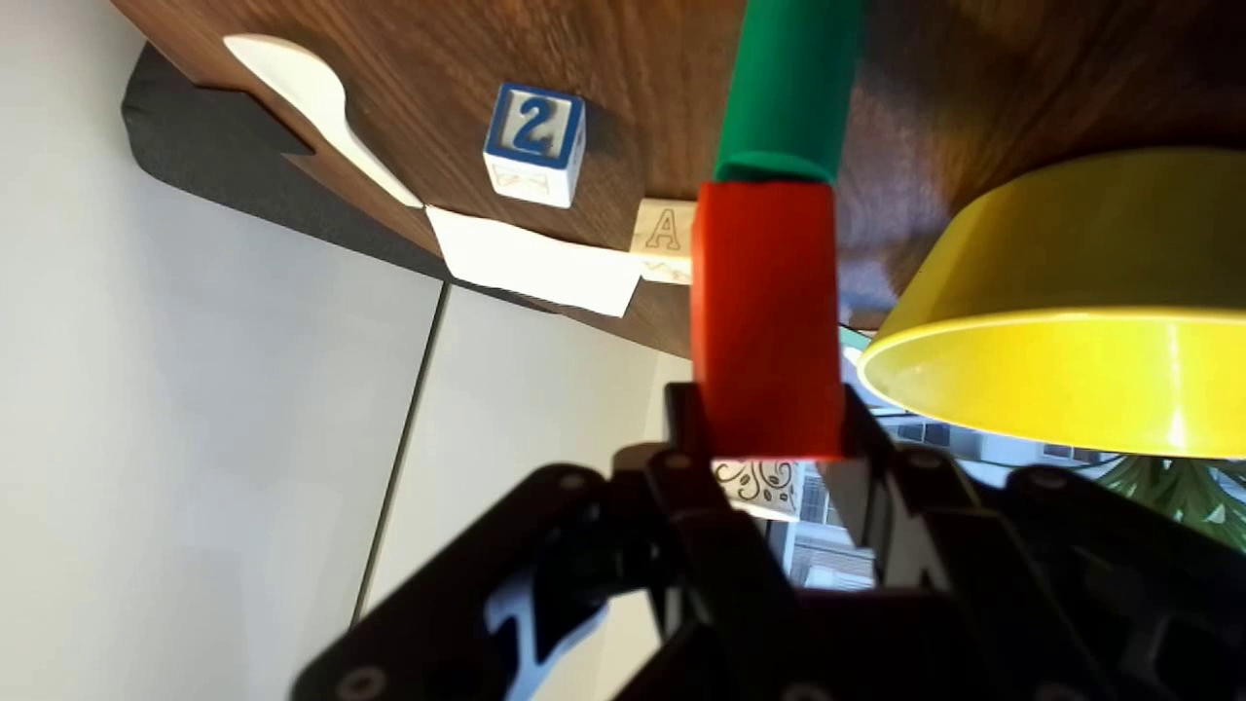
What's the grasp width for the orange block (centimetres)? 3.1 cm
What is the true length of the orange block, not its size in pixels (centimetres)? 5.9 cm
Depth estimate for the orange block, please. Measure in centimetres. 15.5 cm
